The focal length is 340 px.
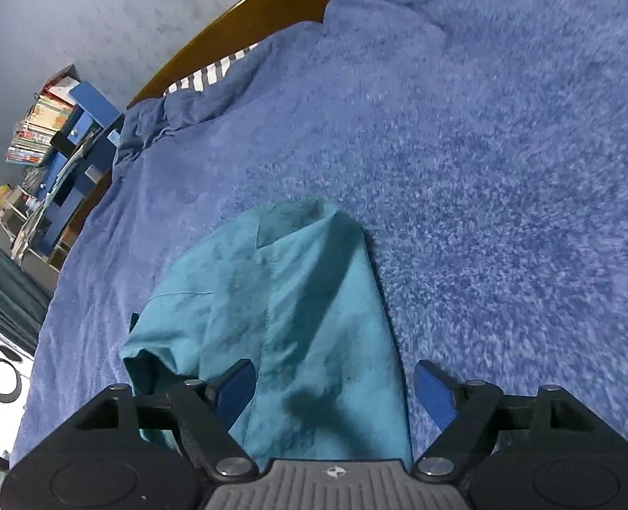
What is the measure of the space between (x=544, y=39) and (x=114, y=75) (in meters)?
2.278

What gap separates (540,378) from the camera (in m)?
0.147

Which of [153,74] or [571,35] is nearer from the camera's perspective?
[571,35]

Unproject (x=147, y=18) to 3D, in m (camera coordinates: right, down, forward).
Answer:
(-0.971, -1.384, 1.500)

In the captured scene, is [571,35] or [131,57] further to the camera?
[131,57]

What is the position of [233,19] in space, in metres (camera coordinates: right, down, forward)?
(-0.438, -1.248, 1.496)

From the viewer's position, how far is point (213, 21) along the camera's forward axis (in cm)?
156.3

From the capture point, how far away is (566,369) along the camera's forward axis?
0.457 feet

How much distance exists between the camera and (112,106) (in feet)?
5.836

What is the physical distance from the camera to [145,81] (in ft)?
5.869

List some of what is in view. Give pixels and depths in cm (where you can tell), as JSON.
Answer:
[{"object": "striped pillow", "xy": [208, 69], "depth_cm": 166.6}, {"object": "blue bed cover", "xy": [494, 169]}, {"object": "wooden headboard", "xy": [240, 12], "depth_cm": 147.5}]

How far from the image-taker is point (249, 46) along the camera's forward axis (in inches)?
62.94

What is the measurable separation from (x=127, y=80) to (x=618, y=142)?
7.720 feet

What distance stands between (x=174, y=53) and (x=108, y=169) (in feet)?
2.547

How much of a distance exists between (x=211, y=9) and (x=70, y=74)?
1052mm

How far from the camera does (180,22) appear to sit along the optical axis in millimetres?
1552

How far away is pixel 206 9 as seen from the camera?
1513 millimetres

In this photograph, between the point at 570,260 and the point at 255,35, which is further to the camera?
the point at 255,35
